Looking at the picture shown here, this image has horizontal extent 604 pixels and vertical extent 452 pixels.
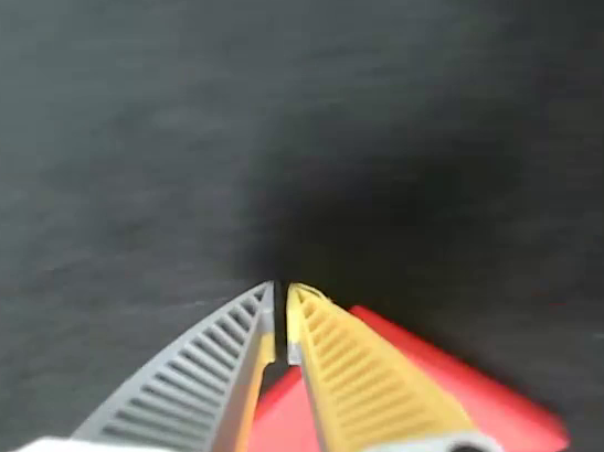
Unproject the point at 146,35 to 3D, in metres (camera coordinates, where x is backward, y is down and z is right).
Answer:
(-0.083, -0.031, -0.026)

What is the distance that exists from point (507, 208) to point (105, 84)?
0.275 ft

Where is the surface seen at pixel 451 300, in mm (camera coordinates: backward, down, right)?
(-123, 18, 37)

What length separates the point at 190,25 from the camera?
82 mm

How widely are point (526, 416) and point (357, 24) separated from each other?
0.382ft

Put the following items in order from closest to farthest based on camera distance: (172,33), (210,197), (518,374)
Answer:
(172,33) → (210,197) → (518,374)

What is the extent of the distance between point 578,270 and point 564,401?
0.049m

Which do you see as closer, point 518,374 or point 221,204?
point 221,204

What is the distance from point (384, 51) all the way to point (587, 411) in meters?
0.125

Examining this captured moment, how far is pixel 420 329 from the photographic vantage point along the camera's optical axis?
12.9 centimetres

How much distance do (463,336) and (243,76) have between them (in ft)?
0.284

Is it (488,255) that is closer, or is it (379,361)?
(379,361)

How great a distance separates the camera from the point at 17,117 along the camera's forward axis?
90 millimetres

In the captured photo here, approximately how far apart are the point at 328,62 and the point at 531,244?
64mm

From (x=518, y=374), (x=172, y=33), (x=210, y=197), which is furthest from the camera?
(x=518, y=374)

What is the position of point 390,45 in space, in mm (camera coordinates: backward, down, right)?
(-87, -31, 15)

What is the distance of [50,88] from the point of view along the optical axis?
3.42 inches

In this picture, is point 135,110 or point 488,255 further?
point 488,255

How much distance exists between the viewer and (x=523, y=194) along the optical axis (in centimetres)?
10.7

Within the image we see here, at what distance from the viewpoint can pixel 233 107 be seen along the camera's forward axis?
9.1 cm

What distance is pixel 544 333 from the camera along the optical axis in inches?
5.10

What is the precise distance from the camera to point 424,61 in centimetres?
8.9

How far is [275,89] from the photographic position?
90 mm
